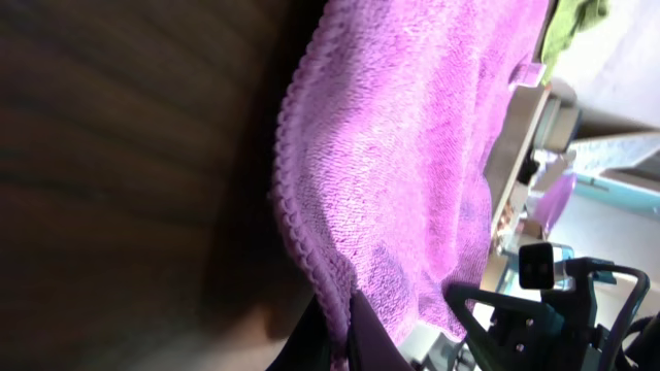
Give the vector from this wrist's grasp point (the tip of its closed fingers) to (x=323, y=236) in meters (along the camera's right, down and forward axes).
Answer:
(-0.002, -0.020, -0.003)

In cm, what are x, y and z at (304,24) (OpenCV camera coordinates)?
(-0.6, -3.6, 7.4)

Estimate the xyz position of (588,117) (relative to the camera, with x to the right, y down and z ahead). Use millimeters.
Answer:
(930, -249, 1208)

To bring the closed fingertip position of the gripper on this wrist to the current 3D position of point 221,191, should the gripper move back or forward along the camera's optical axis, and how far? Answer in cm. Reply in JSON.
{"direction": "back", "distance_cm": 2.4}

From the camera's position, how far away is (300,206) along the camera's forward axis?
0.271ft

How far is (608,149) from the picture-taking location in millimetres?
1291

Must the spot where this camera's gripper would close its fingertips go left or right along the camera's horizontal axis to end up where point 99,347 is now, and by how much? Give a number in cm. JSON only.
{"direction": "left", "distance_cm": 4.1}

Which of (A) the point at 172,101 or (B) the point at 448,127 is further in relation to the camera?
(B) the point at 448,127

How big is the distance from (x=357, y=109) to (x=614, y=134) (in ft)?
5.16

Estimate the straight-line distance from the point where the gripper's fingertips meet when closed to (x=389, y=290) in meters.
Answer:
0.04

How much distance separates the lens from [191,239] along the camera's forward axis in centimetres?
6.9

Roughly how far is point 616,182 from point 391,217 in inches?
89.47

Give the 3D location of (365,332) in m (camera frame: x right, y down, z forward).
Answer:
(0.007, 0.030, 0.068)

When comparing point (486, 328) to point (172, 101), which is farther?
point (486, 328)

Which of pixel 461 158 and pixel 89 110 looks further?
pixel 461 158

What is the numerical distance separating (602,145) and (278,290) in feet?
5.02

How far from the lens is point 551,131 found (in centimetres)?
115.7

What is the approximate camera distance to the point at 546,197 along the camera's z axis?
1.48 m

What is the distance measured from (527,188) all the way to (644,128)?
0.43 metres

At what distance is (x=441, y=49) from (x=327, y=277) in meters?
0.09

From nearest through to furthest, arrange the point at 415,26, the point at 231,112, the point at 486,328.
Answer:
1. the point at 231,112
2. the point at 415,26
3. the point at 486,328

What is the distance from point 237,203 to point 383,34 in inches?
2.24

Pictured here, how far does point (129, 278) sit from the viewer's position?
6.0 cm

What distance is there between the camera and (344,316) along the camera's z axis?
0.07 m

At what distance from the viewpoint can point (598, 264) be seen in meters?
0.27

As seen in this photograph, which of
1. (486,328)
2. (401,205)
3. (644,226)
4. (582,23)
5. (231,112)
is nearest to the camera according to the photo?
(231,112)

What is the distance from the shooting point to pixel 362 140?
0.10 meters
